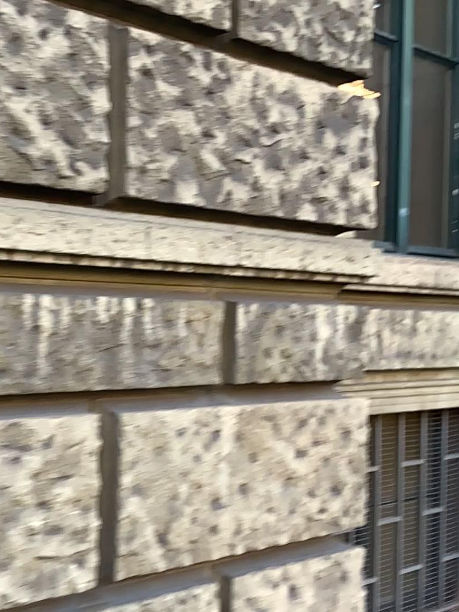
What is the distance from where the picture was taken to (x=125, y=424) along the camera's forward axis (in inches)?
93.7

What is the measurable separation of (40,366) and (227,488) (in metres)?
0.77

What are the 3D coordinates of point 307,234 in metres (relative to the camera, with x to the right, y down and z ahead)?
(0.25, -0.23, 2.90)

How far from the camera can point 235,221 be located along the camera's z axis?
2667 mm

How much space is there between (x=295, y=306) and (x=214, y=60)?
81cm

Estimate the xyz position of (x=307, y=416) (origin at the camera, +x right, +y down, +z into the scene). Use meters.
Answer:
(0.25, 0.35, 2.90)

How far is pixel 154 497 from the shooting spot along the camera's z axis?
247 cm

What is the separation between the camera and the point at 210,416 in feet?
8.56

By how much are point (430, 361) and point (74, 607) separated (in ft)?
6.97

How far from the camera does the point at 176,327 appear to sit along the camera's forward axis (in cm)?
254

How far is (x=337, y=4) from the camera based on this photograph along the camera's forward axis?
3.00 m

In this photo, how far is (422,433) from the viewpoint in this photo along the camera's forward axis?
14.1 ft

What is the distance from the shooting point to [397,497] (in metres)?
4.17

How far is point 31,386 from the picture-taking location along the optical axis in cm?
218

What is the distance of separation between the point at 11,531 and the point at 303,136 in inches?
60.2

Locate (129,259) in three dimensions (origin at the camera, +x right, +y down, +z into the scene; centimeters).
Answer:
(-27, -13, 242)
